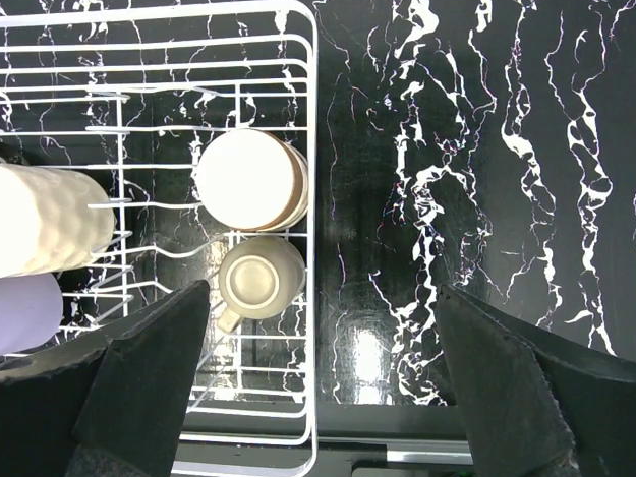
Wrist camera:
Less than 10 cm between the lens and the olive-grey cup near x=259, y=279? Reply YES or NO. NO.
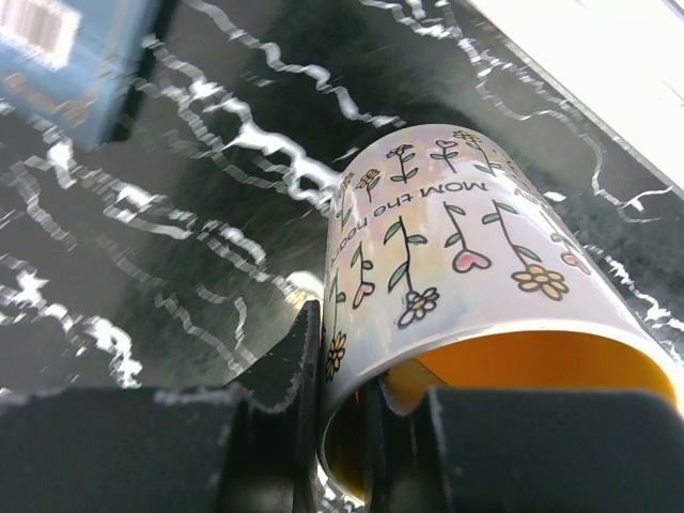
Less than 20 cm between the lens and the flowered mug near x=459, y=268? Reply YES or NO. YES.
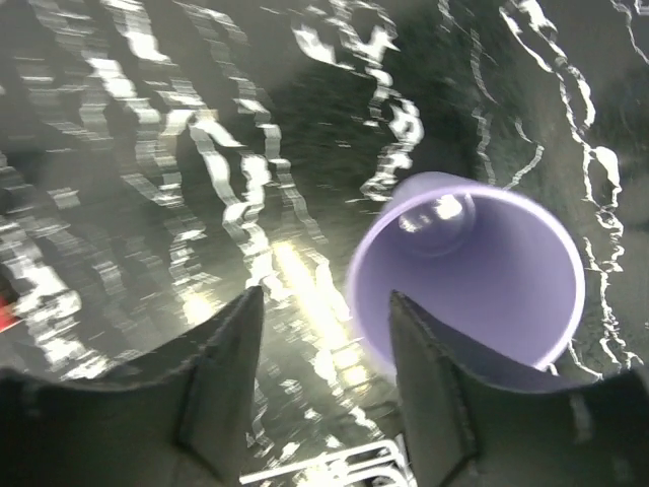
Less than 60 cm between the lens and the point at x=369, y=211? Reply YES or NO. YES.
